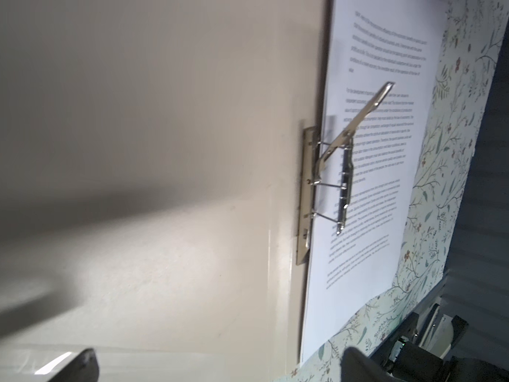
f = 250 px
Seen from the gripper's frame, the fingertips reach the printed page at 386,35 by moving 0.14m to the right, 0.12m up and 0.19m forward.
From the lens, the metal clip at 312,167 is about 0.17m away.
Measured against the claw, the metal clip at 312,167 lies right.
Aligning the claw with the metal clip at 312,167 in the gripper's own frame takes 0.07m to the right and 0.04m up.
